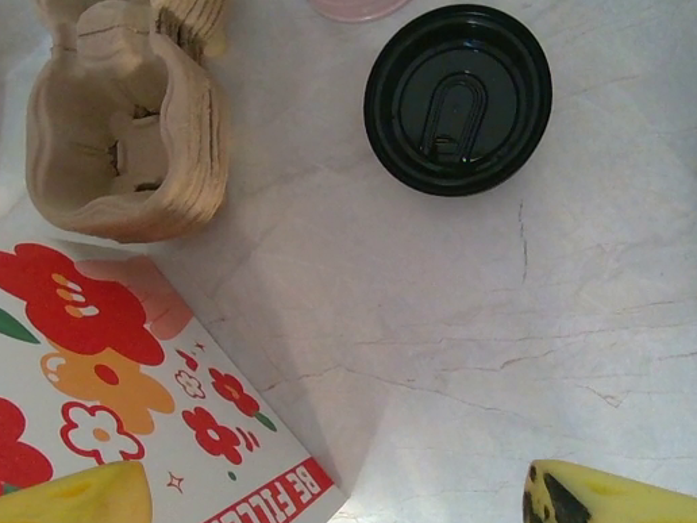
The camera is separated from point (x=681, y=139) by 27.4 centimeters.
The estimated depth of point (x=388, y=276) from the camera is 30.9 centimeters.
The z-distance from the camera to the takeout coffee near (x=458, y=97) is 28.1 centimeters.
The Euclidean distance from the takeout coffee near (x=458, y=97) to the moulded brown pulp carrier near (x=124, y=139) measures 19.8 centimeters.
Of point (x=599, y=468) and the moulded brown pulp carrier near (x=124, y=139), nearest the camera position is point (x=599, y=468).
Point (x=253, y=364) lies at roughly 32.6 centimeters from the camera.
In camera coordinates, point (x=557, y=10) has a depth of 30.1 centimeters.
